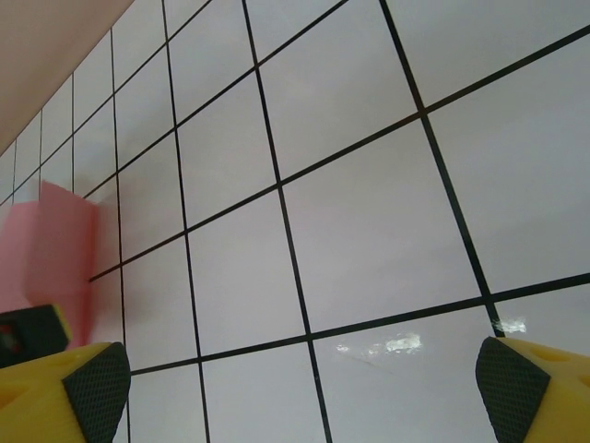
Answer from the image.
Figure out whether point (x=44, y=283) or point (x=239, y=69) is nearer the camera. Point (x=239, y=69).
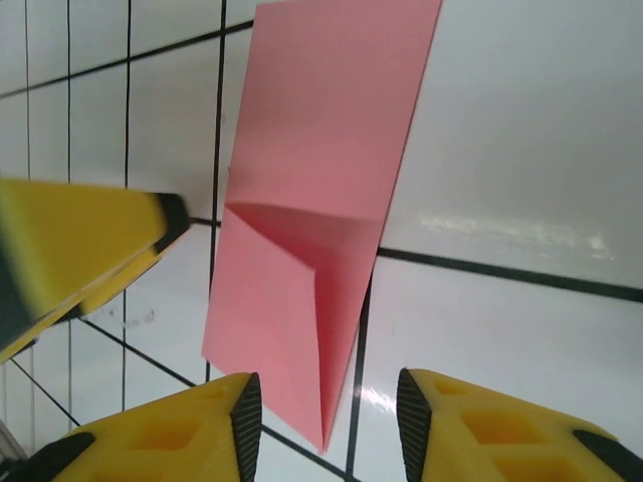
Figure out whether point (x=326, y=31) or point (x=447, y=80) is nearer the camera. Point (x=447, y=80).
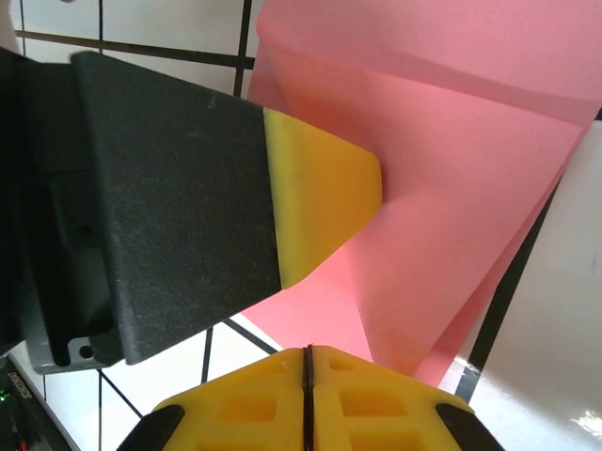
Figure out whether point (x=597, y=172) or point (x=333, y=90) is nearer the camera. Point (x=597, y=172).
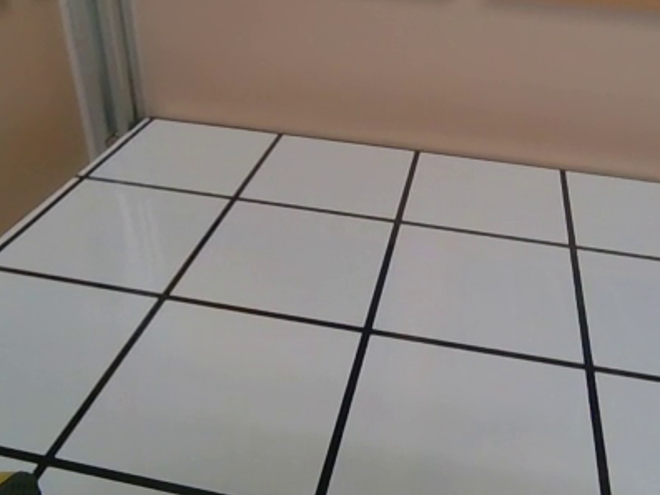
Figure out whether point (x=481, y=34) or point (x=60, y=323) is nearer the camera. Point (x=60, y=323).
